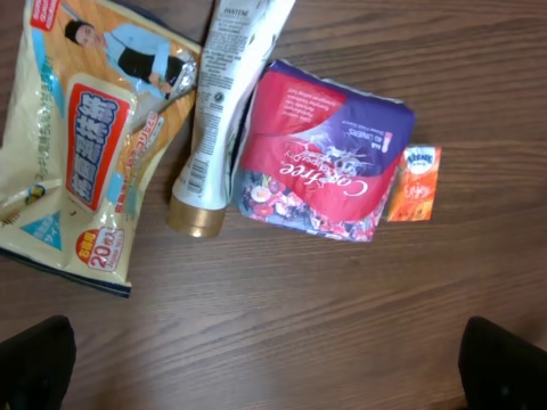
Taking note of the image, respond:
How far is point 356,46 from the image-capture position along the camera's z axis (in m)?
0.33

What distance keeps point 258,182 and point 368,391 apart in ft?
1.08

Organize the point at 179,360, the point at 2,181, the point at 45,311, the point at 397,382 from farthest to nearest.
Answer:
the point at 397,382 → the point at 179,360 → the point at 45,311 → the point at 2,181

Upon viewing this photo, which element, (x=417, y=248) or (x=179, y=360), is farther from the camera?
(x=417, y=248)

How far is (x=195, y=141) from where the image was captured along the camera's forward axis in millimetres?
281

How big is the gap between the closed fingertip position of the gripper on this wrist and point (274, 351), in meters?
0.33

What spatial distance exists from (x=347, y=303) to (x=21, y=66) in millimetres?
367

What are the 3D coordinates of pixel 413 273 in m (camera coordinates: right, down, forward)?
(0.158, 0.078, 0.424)

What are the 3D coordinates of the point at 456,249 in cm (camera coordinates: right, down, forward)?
(21.0, 5.2, 43.0)

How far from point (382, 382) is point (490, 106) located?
342 mm

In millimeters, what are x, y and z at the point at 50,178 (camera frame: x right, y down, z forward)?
(-174, -21, 281)

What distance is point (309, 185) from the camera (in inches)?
11.73

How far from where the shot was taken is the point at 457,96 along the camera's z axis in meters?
0.37

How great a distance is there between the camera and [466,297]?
457 mm

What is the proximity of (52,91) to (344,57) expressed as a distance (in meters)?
0.24

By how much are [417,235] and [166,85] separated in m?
0.30

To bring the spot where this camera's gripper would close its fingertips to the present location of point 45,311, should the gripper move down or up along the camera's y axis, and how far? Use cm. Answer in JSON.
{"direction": "down", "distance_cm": 6.3}

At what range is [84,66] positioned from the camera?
0.25 meters

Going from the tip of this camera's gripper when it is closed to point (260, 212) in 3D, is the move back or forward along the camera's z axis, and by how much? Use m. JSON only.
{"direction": "forward", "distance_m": 0.199}

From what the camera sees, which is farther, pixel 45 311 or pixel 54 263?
pixel 45 311

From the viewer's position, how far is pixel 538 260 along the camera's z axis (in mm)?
471

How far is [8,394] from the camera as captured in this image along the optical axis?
0.231 feet

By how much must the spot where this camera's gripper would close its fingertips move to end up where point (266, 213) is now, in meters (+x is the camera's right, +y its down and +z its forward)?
(-0.002, -0.027, 0.200)

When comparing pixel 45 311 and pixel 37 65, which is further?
pixel 45 311

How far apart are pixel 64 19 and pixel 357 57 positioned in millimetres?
236

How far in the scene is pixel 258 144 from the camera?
0.923 feet

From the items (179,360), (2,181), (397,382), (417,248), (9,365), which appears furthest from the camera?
(397,382)
